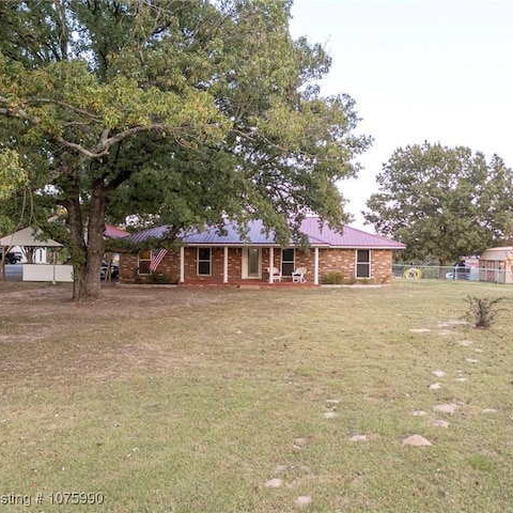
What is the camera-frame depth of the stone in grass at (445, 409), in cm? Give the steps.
Edges: (432, 407), (458, 407)
Physical size across the view ≈ 25.8 cm
Apparent size = 458 − 432 = 26 px
Focal length ≈ 460 px
Depth = focal length × physical size / apparent size = 460 × 25.8 / 26 = 456.5 cm
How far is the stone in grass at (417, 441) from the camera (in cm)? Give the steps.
Edges: (402, 441), (431, 443)
Physical size across the view ≈ 24.3 cm
Apparent size = √((431 − 402)² + (443 − 441)²) = 29 px
Depth = focal length × physical size / apparent size = 460 × 24.3 / 29 = 385.4 cm
